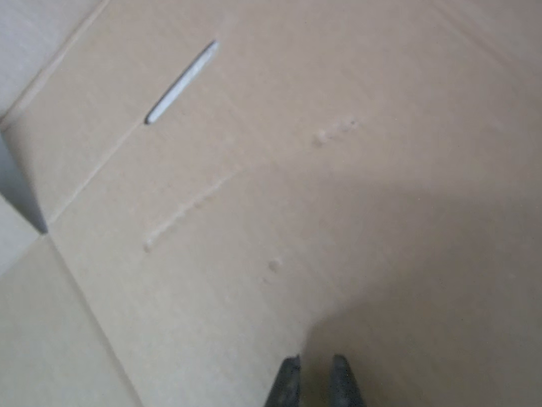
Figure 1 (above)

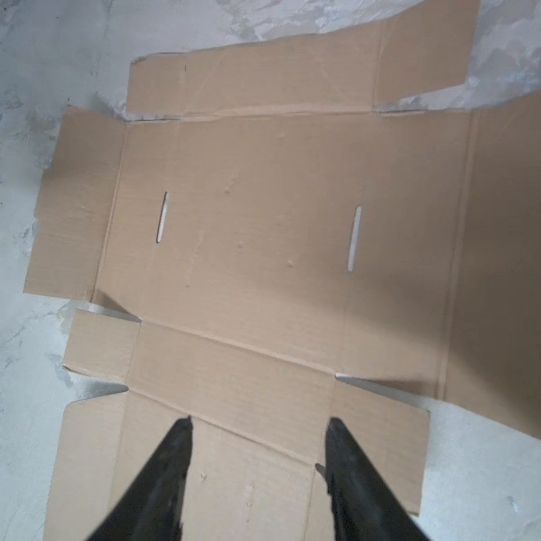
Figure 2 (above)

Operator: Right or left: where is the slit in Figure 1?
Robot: left
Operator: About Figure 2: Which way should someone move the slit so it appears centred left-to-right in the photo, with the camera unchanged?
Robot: left
